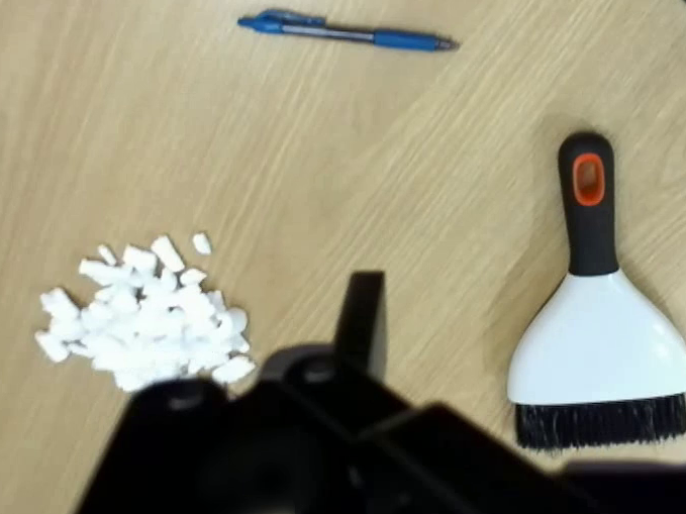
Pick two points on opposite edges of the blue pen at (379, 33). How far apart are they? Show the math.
True span ≈ 13.8 cm
Endpoints: (241, 17), (457, 43)
Apparent span = √((457 - 241)² + (43 - 17)²) = 218 px
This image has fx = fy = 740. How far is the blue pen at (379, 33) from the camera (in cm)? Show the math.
Depth = focal length · true span / apparent span = 740 · 13.8 / 218 = 46.8 cm
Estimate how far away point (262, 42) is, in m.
0.480
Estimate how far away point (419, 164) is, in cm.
52.2
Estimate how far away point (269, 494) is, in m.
0.115
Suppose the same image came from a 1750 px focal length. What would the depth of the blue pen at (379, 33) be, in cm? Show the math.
Depth = focal length · true span / apparent span = 1750 · 13.8 / 218 = 110.8 cm
